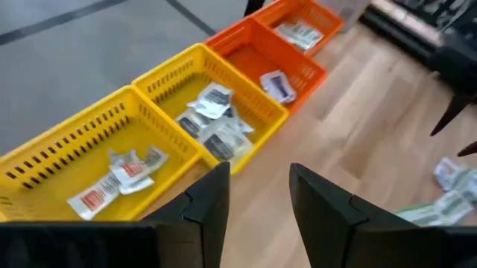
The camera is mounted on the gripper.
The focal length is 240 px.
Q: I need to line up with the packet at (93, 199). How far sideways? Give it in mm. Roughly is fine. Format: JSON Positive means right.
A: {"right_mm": -158}
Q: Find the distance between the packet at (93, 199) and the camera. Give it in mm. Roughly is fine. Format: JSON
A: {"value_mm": 242}
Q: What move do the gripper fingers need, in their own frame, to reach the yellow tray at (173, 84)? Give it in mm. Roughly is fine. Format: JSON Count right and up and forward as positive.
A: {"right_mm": -100, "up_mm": 11, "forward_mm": 228}
